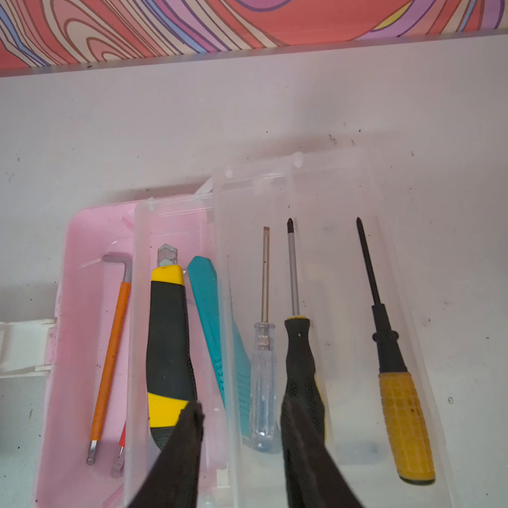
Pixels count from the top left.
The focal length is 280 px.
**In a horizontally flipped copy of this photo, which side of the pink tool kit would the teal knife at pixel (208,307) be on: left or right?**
left

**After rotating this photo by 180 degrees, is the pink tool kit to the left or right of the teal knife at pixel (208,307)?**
right

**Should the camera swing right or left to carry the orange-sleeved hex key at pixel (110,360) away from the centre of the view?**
right

